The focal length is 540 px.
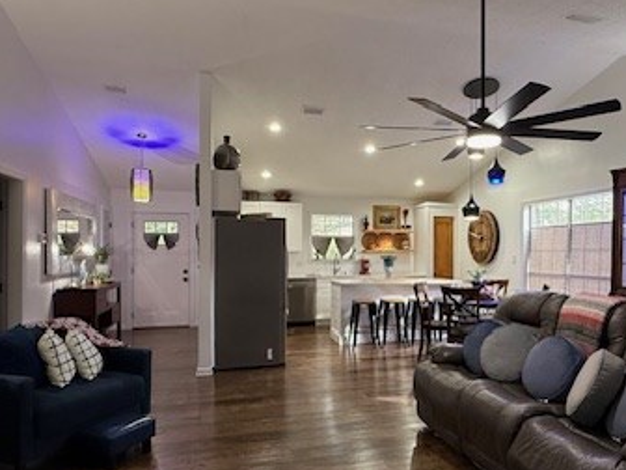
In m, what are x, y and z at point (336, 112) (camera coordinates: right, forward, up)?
(0.34, 6.80, 1.52)

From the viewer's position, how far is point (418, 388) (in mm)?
3825

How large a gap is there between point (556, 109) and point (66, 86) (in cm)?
574

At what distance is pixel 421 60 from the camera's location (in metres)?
5.55

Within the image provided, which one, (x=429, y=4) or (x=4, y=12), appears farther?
(x=4, y=12)

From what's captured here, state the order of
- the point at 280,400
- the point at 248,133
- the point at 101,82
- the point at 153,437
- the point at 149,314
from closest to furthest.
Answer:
the point at 153,437 → the point at 280,400 → the point at 101,82 → the point at 248,133 → the point at 149,314

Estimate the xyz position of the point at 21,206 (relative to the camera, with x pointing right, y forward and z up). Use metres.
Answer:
(-2.67, 5.47, 0.26)

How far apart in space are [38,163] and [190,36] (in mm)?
2173

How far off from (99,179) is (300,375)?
486 cm

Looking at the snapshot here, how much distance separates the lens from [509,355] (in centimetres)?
331

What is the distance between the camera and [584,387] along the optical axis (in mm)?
2530

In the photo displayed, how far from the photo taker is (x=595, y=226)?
6.16 metres

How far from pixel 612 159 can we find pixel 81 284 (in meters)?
6.76

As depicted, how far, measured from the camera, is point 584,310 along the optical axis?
3.15 meters

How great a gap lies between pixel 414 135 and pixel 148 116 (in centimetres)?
340

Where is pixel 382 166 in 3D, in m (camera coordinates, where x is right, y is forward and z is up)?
(1.17, 8.51, 1.07)

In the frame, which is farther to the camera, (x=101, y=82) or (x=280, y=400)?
(x=101, y=82)

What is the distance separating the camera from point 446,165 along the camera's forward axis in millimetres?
8536

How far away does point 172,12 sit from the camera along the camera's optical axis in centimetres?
460

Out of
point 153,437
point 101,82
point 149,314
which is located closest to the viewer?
point 153,437

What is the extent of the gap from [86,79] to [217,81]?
1309mm

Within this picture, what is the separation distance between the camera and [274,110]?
676cm

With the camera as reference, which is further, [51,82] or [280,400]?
[51,82]
